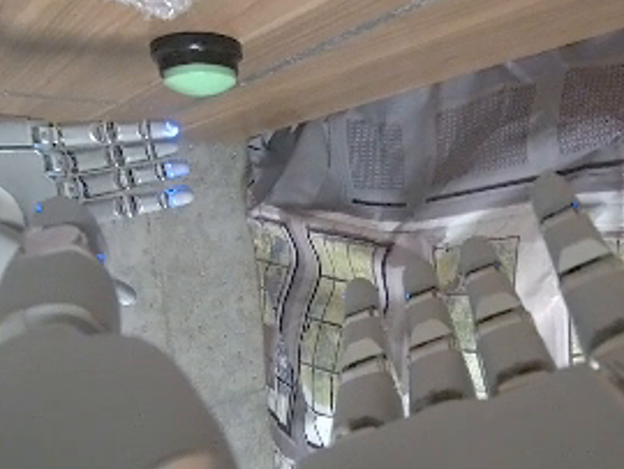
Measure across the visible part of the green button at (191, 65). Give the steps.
True size ~ 7.6 cm
Endpoints: (158, 65), (239, 65)
Size in the image = 239 - 158 = 81 px
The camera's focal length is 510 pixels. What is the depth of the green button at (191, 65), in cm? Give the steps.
Distance = focal length * true size / size in the image = 510 * 7.6 / 81 = 47.9 cm
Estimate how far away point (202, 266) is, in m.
1.06
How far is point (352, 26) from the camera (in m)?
0.50
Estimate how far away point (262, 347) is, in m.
1.17
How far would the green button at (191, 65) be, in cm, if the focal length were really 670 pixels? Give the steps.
Distance = focal length * true size / size in the image = 670 * 7.6 / 81 = 62.9 cm
